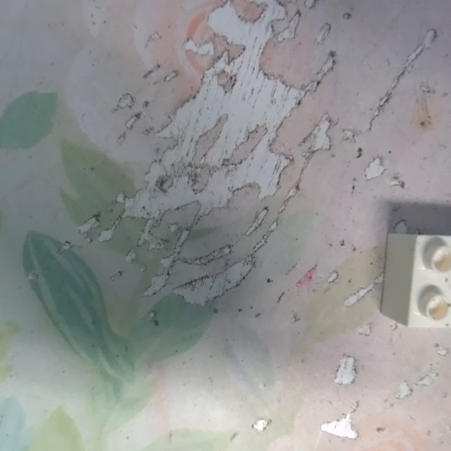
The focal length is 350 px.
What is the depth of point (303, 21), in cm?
12.8
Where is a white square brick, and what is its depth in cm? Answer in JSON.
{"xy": [438, 270], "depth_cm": 12.2}
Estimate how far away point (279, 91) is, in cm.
13.1
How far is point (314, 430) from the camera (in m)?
0.15
